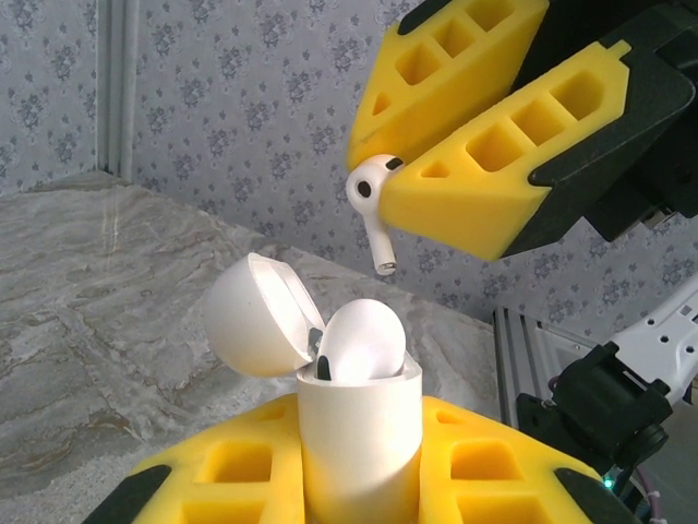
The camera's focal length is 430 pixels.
closer: the spot at (179, 107) or the spot at (106, 411)	the spot at (106, 411)
nearer the camera, the spot at (52, 288) or the spot at (661, 58)	the spot at (661, 58)
the spot at (574, 306) camera distance	27.9 inches
measured depth of the spot at (663, 109)	3.6 inches
